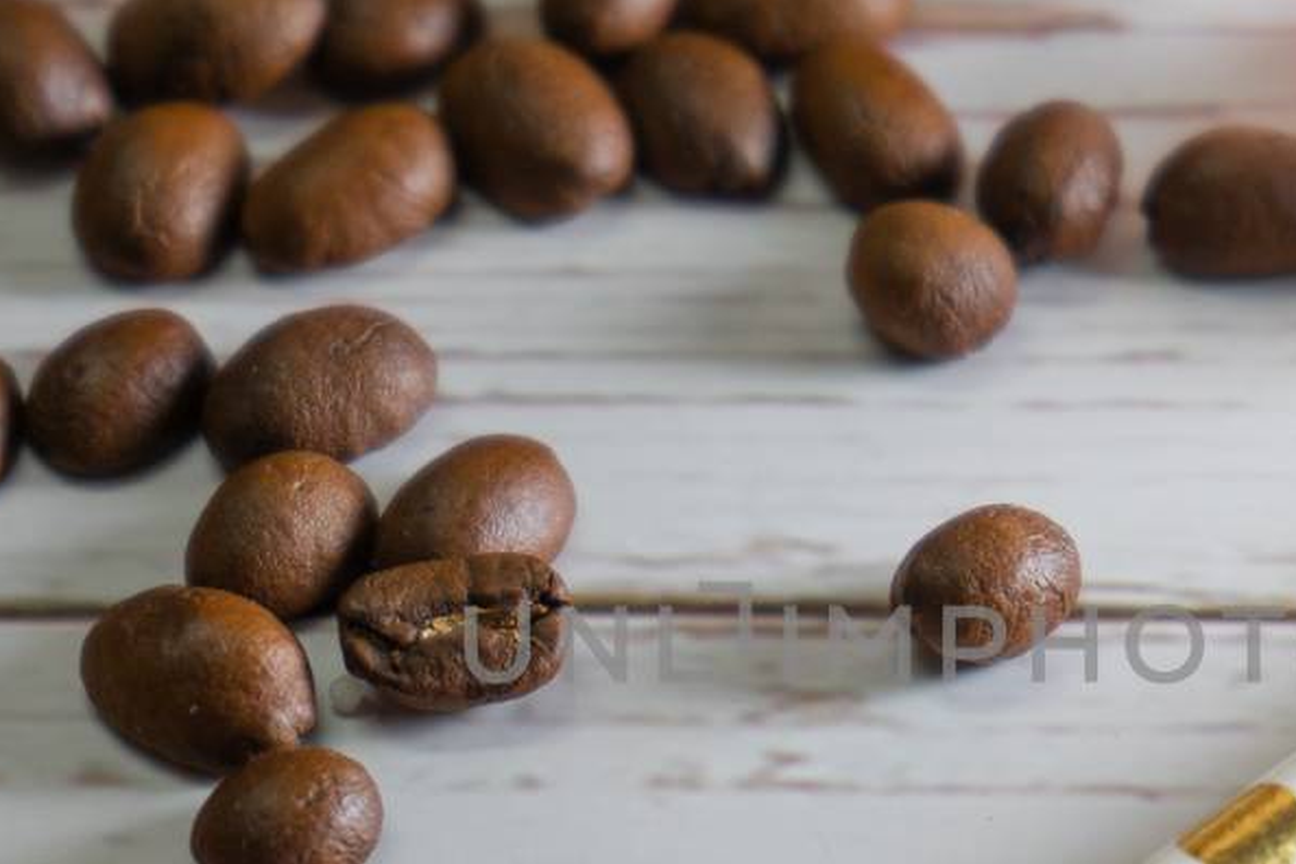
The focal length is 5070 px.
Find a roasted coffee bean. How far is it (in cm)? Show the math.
Location: (199, 679)
Edges: (86, 646), (313, 708)
Span in pixels = √((313 - 86)² + (708 - 646)²) = 235 px
Actual span ≈ 1.1 cm
Depth = focal length × actual span / span in pixels = 5070 × 1.1 / 235 = 23.7 cm
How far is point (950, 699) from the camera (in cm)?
23.8
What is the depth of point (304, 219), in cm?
25.3
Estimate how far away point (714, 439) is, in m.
0.250
